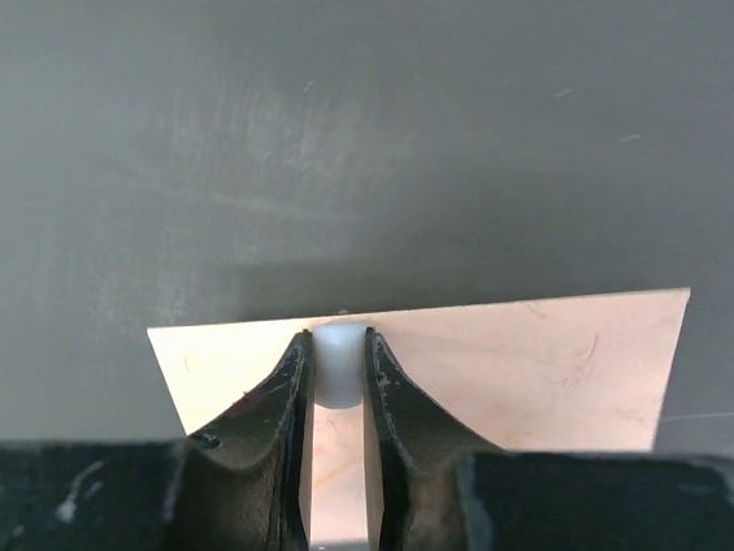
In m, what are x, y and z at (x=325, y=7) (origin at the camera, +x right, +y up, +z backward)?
(-0.014, 0.092, -0.175)

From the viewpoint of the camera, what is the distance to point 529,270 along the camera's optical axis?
0.604 feet

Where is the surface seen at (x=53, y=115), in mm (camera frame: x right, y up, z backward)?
(-118, 60, -187)

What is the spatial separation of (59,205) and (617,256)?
20.9 cm

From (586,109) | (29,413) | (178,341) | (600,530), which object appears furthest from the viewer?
(29,413)

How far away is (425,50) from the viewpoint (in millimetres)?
175

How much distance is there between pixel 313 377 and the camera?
0.472 feet

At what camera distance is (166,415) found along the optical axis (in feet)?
0.669

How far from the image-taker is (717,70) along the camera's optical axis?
0.555ft

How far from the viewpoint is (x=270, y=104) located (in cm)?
18.1

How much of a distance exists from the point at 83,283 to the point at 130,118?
0.067 meters

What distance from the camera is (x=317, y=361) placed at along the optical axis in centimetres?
14.5

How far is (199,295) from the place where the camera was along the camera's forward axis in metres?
0.195

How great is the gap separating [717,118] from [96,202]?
223 mm

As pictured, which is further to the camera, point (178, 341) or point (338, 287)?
point (338, 287)

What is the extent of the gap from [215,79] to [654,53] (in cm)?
15.0

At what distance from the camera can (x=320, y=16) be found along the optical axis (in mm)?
175

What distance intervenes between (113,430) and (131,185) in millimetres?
101

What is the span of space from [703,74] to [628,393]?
108 mm

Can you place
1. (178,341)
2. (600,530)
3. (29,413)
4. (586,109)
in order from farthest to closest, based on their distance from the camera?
(29,413), (586,109), (178,341), (600,530)

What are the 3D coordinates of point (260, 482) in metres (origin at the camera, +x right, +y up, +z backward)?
(-0.015, -0.029, -0.071)

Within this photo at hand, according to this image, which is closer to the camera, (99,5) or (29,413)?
(99,5)
